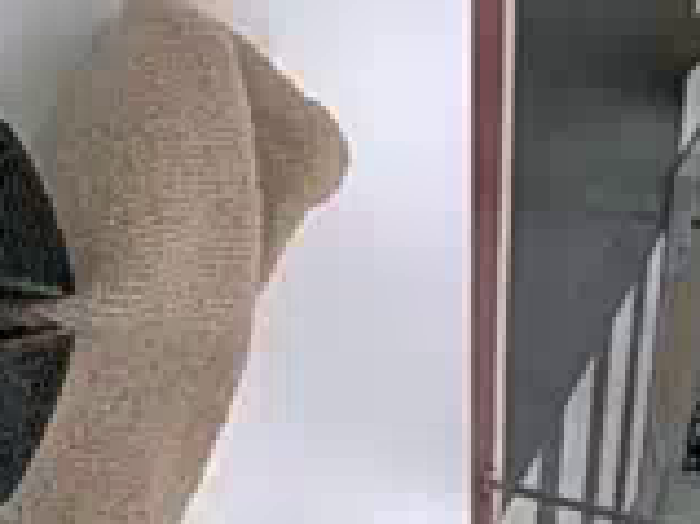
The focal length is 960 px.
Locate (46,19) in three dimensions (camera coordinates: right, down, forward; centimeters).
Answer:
(-9.2, -7.3, 29.7)

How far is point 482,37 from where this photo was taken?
279.9 centimetres

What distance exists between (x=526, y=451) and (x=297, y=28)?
3.769 m

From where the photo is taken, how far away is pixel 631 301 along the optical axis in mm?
5646

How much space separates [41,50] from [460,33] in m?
0.269

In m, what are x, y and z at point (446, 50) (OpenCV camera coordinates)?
(0.051, -0.110, 0.501)

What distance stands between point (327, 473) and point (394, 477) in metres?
0.084

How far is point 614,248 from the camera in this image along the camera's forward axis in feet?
16.392

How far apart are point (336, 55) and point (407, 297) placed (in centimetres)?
15.2

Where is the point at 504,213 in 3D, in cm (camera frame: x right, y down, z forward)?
(52.7, -16.3, 324.4)

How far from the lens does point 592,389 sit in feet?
16.335

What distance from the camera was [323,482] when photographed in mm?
461

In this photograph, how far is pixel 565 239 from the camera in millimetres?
4045

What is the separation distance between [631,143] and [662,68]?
27.12 inches

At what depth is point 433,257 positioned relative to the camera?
534 millimetres

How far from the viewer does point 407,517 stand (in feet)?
1.843

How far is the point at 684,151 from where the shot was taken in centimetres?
661.1
